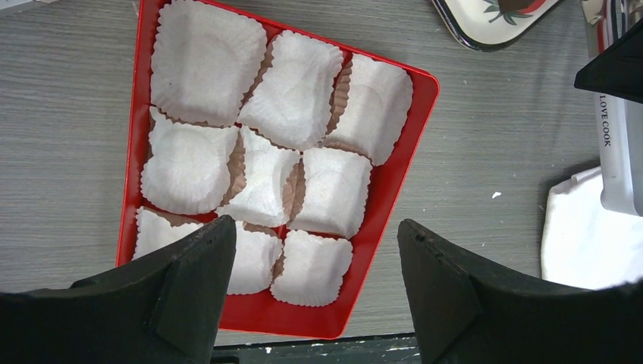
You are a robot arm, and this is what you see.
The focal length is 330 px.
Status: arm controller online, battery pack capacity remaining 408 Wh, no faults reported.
How far from the camera would you say the red box seen at x=394, y=189 is? [metres] Digits only.
0.264
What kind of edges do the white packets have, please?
Wavy, scalloped edges
what depth is point x=423, y=298 at
[metres] Digits only.
0.113
point x=246, y=193 or point x=191, y=18 nearer to camera
point x=191, y=18
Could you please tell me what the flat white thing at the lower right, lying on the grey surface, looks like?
It looks like a folded white cloth or napkin.
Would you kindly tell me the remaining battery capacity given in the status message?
408 Wh
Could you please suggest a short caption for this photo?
Wrapped packets in a red tray
